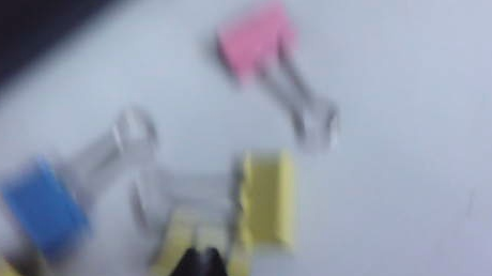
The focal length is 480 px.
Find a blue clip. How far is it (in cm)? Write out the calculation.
Location: (43, 203)
Endpoints: (21, 174), (70, 247)
Size in the image = sqrt((70 - 21)^2 + (247 - 174)^2) = 88 px
Physical size: about 2.7 cm
Depth = focal length * physical size / size in the image = 480 * 2.7 / 88 = 14.7 cm
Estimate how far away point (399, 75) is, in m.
0.166
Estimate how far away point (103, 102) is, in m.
0.167
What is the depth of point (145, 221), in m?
0.151
